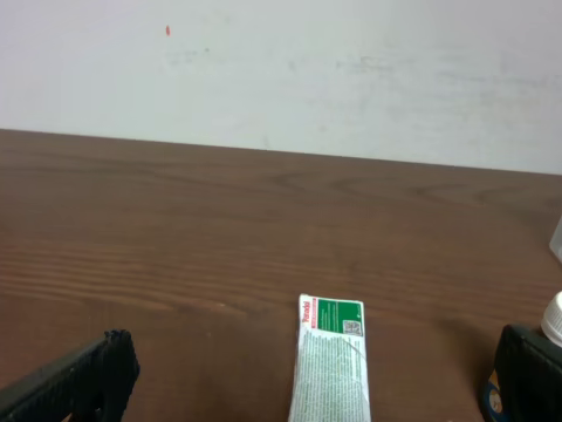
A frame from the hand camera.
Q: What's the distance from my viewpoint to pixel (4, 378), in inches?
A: Looking through the camera, pixel (4, 378) is about 10.7 in away.
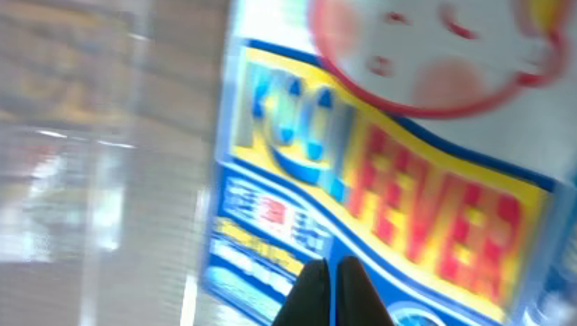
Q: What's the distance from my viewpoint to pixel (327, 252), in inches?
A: Looking through the camera, pixel (327, 252) is about 6.8 in away.
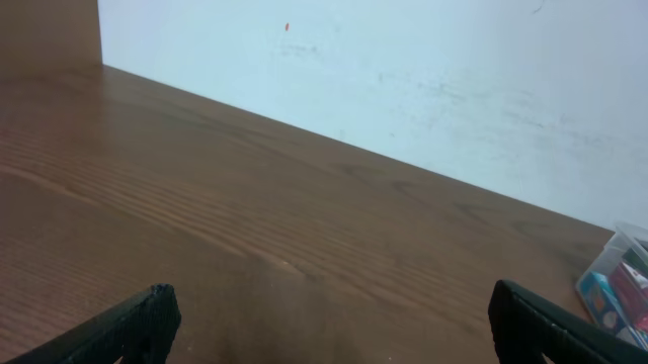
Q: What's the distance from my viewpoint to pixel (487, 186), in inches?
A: Looking through the camera, pixel (487, 186) is about 23.9 in away.
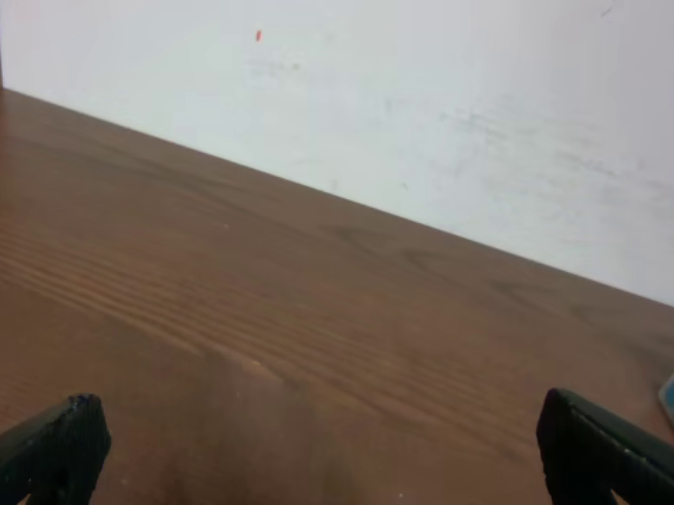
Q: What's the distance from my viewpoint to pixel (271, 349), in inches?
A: Looking through the camera, pixel (271, 349) is about 13.7 in away.
